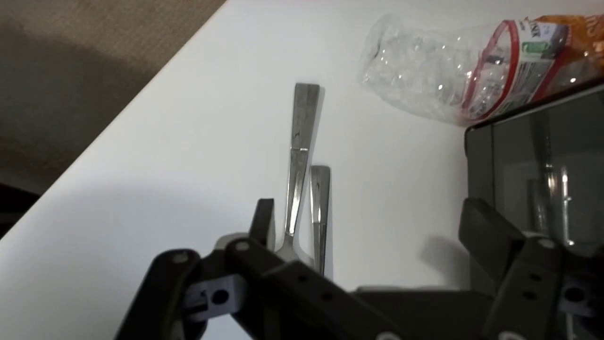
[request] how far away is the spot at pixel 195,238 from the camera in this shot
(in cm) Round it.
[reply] 26
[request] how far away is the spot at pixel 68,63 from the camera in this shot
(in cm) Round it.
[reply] 102
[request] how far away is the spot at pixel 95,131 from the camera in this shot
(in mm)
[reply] 1002
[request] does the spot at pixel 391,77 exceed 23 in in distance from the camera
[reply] no
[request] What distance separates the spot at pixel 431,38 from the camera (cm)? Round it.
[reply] 28
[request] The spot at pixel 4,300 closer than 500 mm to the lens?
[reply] yes
